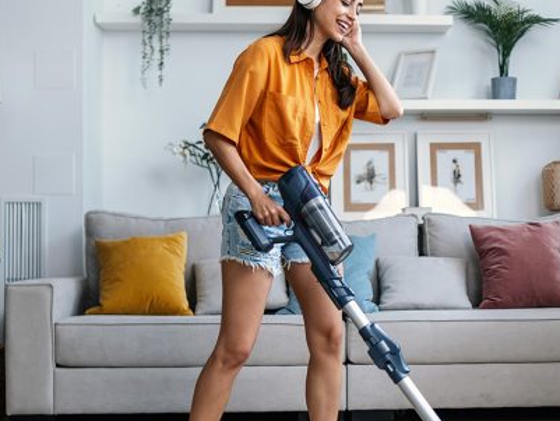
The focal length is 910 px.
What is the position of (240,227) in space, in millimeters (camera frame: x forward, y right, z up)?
(2258, -96, -41)

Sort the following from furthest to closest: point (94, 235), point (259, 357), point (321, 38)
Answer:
point (94, 235)
point (259, 357)
point (321, 38)

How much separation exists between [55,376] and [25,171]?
46.6 inches

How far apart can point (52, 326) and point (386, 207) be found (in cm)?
176

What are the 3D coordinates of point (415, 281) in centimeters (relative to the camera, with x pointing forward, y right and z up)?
(380, 57, -30)

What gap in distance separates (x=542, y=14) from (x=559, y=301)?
167 cm

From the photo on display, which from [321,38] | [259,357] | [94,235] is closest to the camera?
[321,38]

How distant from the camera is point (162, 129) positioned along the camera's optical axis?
4599 mm

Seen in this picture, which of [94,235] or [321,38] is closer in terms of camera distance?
[321,38]

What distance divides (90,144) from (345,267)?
4.70ft

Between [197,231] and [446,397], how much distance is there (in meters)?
1.33

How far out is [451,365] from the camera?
11.2 feet

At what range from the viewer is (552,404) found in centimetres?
340

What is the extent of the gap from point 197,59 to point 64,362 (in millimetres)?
1795

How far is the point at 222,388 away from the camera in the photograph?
239cm

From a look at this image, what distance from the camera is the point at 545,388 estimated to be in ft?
11.2

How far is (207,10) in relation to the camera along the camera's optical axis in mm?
4613

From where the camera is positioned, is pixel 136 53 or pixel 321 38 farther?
pixel 136 53

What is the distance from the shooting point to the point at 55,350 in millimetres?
3470

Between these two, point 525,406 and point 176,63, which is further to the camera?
point 176,63

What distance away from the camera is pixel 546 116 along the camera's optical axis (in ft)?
15.0

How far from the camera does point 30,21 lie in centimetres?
433

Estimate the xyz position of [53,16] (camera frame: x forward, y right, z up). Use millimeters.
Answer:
(4330, -1048, 900)
